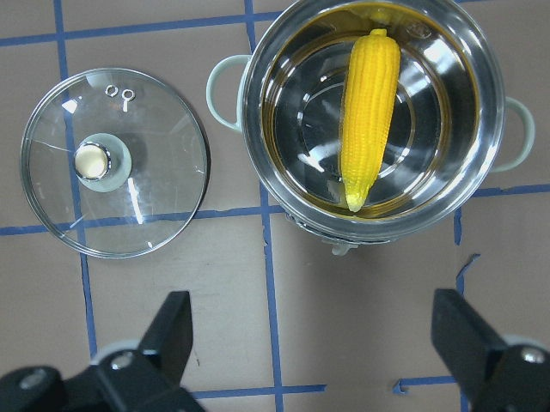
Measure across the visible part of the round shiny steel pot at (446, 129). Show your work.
Real size ≈ 23.8 cm
Edges: (263, 185), (481, 30)
Size in pixels = √((481 - 263)² + (185 - 30)²) = 267 px
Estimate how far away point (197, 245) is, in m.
0.513
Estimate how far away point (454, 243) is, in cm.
50.2
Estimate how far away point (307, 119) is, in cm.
47.2
